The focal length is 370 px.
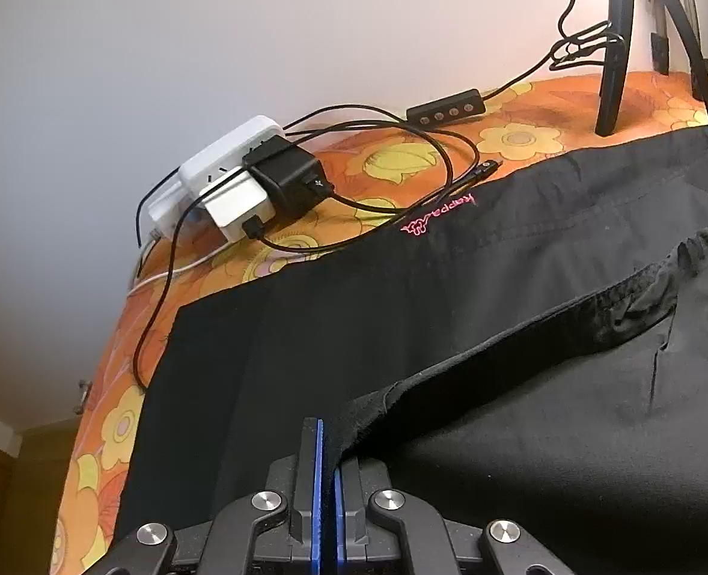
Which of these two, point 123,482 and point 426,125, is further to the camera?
point 426,125

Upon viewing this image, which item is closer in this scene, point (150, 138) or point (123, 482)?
point (123, 482)

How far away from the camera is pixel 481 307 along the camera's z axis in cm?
14.7

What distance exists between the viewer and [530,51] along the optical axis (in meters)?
0.279

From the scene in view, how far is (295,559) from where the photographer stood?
0.195 ft

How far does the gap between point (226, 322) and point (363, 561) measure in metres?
0.181

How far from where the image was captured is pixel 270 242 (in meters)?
0.263

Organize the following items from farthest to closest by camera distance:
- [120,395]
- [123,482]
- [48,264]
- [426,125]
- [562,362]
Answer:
[48,264] > [426,125] > [120,395] > [123,482] > [562,362]

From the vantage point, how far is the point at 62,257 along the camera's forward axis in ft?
1.324

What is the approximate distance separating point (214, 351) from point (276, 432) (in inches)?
3.05

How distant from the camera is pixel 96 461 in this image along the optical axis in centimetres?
19.1

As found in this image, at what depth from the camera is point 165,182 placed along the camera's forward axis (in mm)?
358

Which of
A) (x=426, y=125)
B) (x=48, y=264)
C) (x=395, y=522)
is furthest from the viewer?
(x=48, y=264)

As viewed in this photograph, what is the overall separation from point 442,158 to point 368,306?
135mm

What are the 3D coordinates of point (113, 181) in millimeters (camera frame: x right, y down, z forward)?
(-273, -132, 349)

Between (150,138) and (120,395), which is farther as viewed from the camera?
(150,138)

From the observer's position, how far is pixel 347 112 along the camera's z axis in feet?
1.086

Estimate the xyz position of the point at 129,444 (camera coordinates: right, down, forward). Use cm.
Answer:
(-14.4, 9.8, 18.8)

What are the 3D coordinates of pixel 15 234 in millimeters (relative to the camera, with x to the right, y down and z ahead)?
(-481, -95, 360)

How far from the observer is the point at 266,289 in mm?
220

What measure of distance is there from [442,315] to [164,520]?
6.59 inches

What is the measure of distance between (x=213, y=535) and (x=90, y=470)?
21.6 centimetres

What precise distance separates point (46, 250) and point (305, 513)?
0.544m
